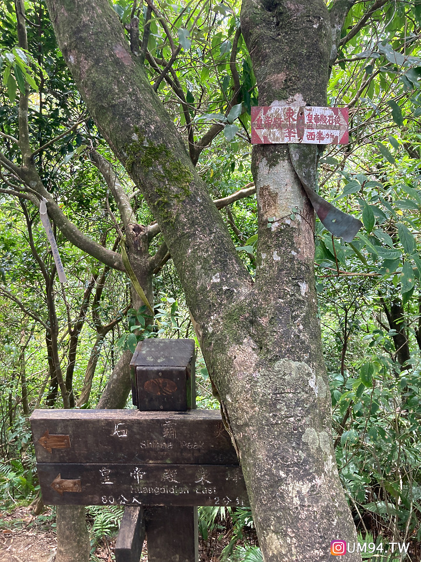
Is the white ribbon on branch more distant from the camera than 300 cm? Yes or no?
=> no
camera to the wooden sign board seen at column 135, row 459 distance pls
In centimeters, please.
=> 147 cm
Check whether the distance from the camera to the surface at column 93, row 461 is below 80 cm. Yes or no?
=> no
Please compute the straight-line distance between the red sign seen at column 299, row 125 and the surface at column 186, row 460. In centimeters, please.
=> 89 cm
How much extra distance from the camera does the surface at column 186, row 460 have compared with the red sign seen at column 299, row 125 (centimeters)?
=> 20 cm
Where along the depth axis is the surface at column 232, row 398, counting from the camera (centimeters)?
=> 113 cm
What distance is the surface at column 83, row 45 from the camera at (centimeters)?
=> 132 cm
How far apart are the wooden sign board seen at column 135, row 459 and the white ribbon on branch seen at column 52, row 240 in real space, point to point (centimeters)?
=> 72 cm
